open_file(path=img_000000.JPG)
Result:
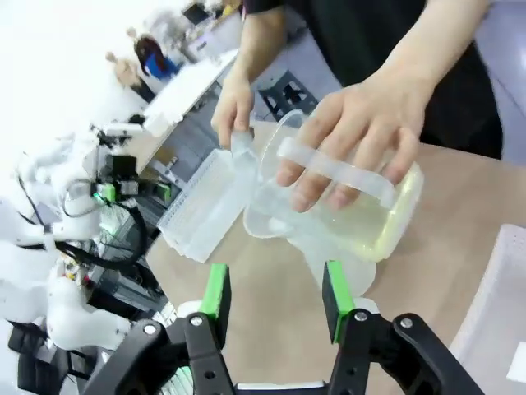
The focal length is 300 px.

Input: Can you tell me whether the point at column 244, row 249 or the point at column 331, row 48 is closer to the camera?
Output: point at column 331, row 48
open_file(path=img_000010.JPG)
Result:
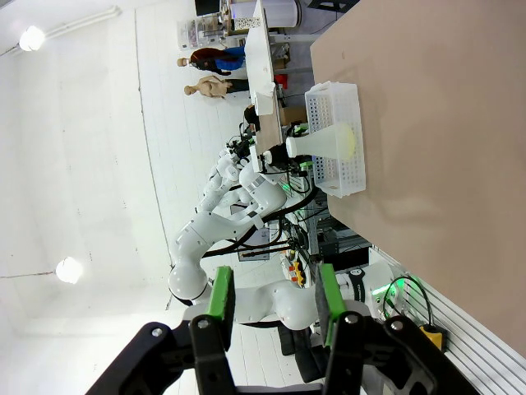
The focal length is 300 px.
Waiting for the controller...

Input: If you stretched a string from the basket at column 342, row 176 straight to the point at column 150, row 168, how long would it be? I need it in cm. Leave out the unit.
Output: 438.2
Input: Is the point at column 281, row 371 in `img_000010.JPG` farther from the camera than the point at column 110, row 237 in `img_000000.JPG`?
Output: Yes.
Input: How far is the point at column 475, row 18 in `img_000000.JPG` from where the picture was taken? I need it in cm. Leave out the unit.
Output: 25.4
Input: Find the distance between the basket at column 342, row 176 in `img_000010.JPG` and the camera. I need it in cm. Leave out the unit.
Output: 70.2
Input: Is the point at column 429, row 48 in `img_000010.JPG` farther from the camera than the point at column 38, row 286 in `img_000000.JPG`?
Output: No.
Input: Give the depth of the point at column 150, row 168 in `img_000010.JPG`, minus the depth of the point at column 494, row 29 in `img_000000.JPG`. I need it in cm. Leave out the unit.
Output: 289.9
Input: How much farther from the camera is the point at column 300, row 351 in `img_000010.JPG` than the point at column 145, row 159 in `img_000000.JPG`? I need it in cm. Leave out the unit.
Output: 103.9
